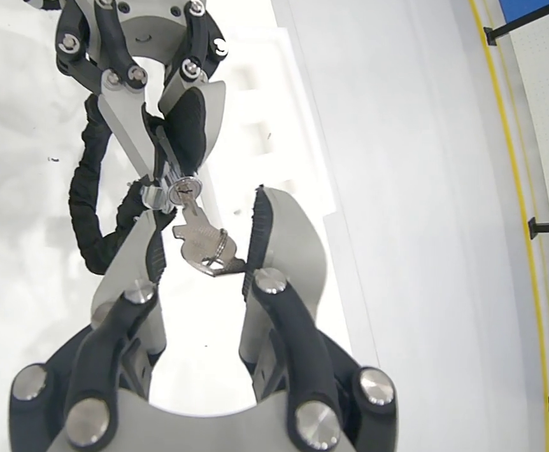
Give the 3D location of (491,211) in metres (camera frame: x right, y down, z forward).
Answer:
(1.419, -0.098, 2.221)

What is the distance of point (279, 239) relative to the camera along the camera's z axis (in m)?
0.10

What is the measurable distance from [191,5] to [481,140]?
2.51m

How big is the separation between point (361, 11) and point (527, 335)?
8.308 feet

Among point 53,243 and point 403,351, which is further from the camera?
point 403,351

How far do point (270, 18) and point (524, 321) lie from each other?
285.9 centimetres

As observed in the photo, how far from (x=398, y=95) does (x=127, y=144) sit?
1863 millimetres

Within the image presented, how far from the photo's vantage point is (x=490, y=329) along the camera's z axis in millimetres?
2153

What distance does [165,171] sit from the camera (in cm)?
14.6

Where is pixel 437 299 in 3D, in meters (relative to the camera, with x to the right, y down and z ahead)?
(0.877, 0.398, 1.830)

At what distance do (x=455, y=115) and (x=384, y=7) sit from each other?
0.79 m

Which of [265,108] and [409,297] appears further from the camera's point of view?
[409,297]

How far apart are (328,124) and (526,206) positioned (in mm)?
1982

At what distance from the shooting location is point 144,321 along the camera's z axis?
0.246 feet

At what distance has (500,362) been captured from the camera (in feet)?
7.29

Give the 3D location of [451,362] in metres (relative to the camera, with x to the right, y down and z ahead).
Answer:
(0.983, 0.765, 1.887)

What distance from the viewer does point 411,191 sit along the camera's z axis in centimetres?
174.4

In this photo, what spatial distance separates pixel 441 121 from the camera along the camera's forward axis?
193.5 centimetres

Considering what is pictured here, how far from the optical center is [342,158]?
4.838 feet

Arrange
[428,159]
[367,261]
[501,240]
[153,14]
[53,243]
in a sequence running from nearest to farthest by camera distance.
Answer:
[153,14] < [53,243] < [367,261] < [428,159] < [501,240]

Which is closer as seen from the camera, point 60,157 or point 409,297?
point 60,157

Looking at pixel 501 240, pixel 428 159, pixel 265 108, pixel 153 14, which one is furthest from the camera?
pixel 501 240

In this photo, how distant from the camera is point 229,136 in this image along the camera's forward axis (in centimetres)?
42.1
